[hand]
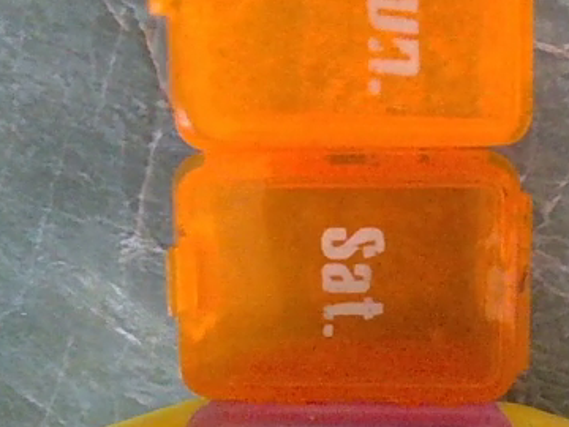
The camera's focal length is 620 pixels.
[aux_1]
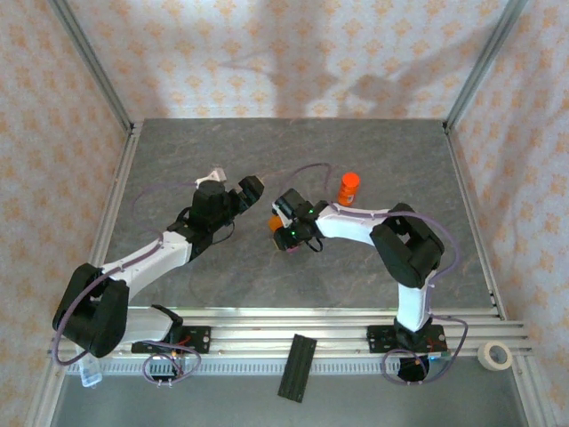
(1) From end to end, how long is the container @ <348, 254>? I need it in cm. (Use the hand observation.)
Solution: roughly 4.0 cm
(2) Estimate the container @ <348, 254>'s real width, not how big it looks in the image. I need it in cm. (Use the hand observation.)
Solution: roughly 2.8 cm
